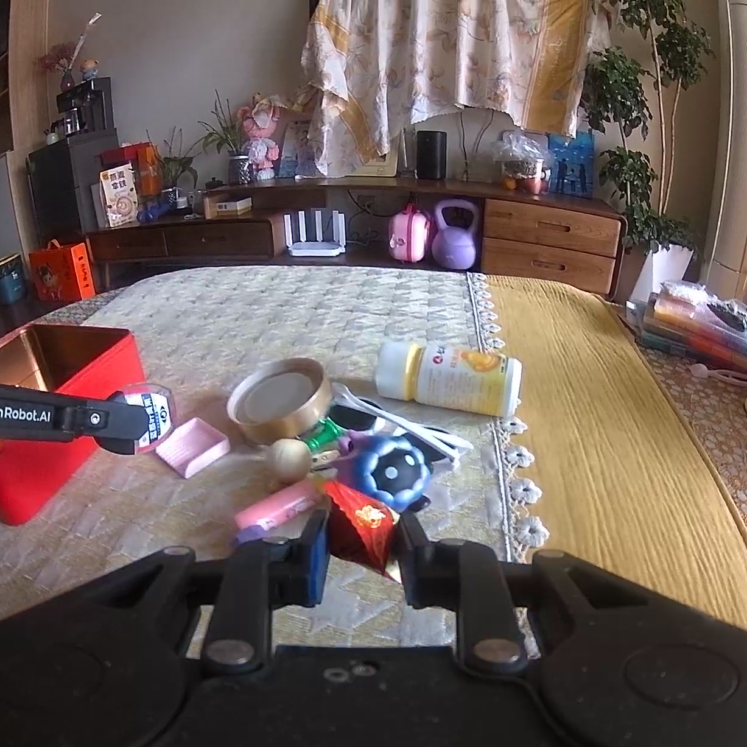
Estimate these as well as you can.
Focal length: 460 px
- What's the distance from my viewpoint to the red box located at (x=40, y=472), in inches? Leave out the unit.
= 10.1
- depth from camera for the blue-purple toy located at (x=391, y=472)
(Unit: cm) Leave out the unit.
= 23.6
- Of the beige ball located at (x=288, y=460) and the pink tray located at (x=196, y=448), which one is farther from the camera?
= pink tray
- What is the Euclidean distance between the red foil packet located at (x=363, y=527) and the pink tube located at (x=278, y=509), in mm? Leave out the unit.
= 142
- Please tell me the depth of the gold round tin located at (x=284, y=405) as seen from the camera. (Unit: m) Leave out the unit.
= 0.312
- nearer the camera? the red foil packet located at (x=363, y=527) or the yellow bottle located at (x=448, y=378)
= red foil packet
